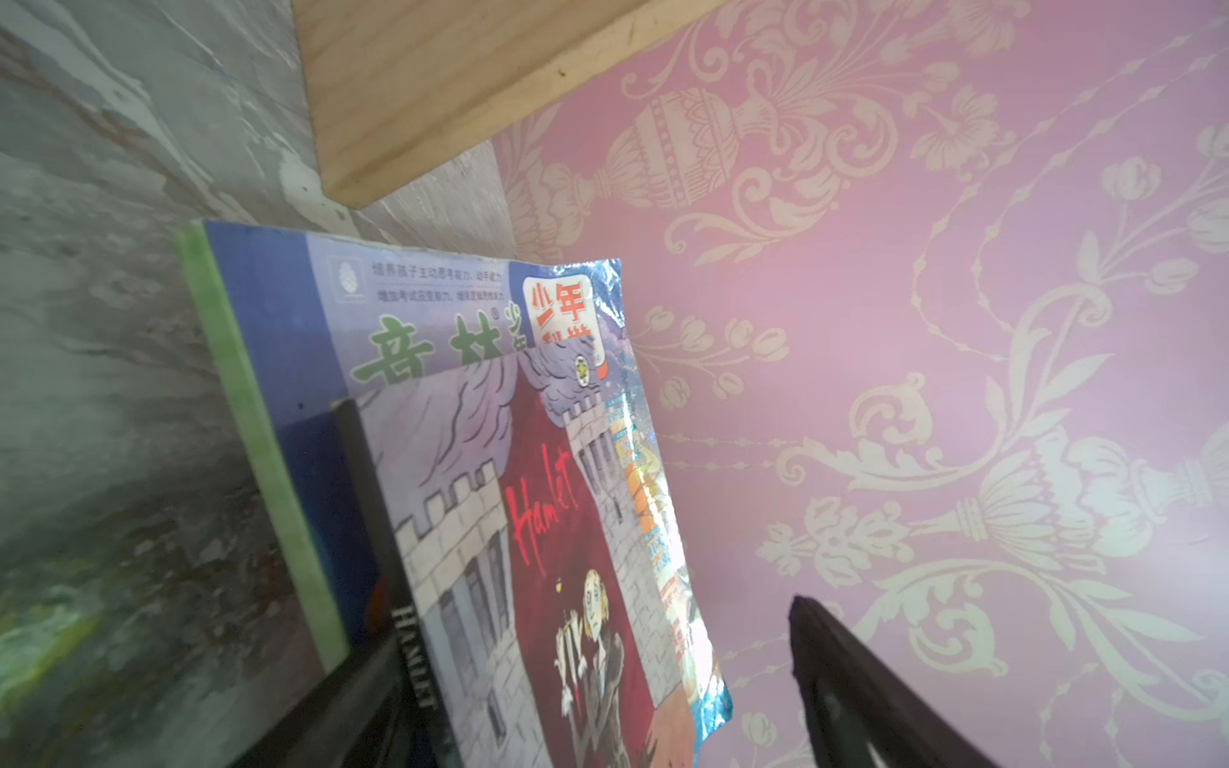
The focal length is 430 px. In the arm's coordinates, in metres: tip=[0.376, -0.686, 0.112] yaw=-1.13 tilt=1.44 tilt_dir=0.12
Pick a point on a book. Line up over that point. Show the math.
Book: pixel (493, 478)
Where the gripper would land: (517, 634)
Error right in the picture ≈ -0.020 m
Error up in the picture ≈ 0.028 m
Picture right, in the arm's axes = (cos(yaw), sin(yaw)) = (cos(-1.13), sin(-1.13)) = (0.427, -0.904)
Picture up, in the arm's axes = (-sin(yaw), cos(yaw)) = (0.904, 0.427)
Move = error right × picture right + error up × picture up = -0.020 × (0.427, -0.904) + 0.028 × (0.904, 0.427) = (0.017, 0.030) m
New position = tip + move = (0.376, -0.686) + (0.017, 0.030) = (0.393, -0.656) m
Distance to move = √(0.017² + 0.030²) = 0.034 m
Lined up to begin with (within 0.02 m)? 0.034 ≥ 0.02, so no
